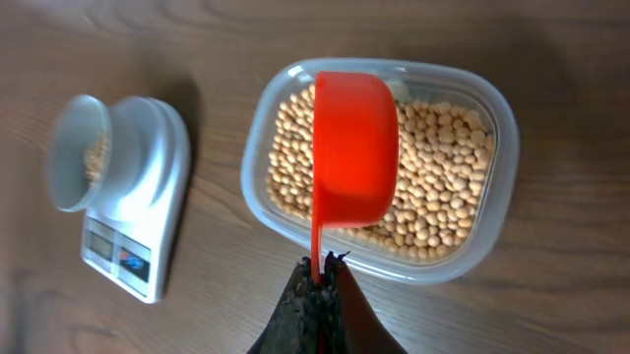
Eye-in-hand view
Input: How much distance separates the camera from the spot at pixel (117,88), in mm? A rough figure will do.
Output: 458 mm
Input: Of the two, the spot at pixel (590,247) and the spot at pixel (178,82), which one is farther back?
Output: The spot at pixel (178,82)
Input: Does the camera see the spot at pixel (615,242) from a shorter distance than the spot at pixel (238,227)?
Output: Yes
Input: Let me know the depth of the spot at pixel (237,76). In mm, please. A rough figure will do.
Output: 343 mm
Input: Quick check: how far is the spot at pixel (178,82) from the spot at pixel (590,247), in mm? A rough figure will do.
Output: 417 mm
